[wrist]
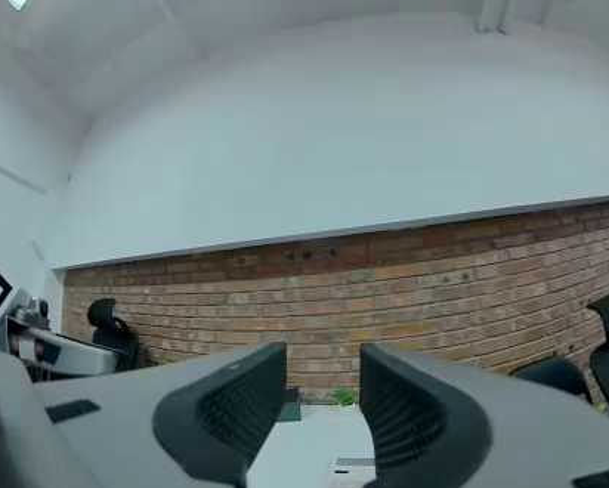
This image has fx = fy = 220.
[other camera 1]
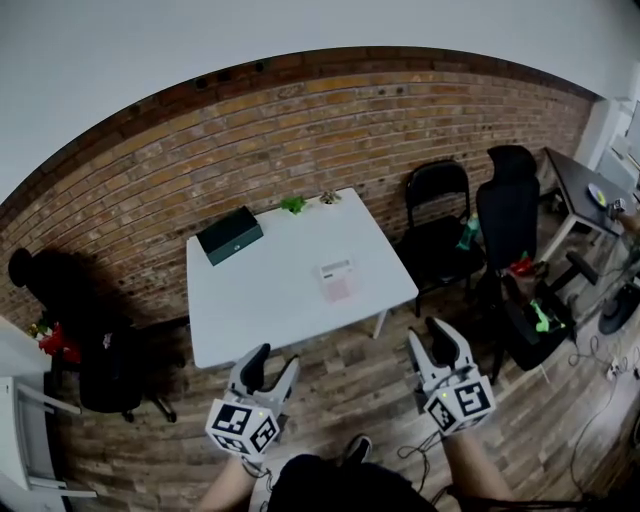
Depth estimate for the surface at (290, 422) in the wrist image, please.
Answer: 68.8 cm
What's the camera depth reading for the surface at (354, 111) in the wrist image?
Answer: 99.6 cm
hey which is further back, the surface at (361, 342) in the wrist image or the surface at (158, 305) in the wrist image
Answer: the surface at (158, 305) in the wrist image
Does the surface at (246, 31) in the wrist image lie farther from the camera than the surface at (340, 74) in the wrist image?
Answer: yes
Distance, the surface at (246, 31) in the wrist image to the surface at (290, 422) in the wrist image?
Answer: 250.7 cm
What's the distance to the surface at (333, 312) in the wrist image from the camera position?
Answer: 92.1 cm
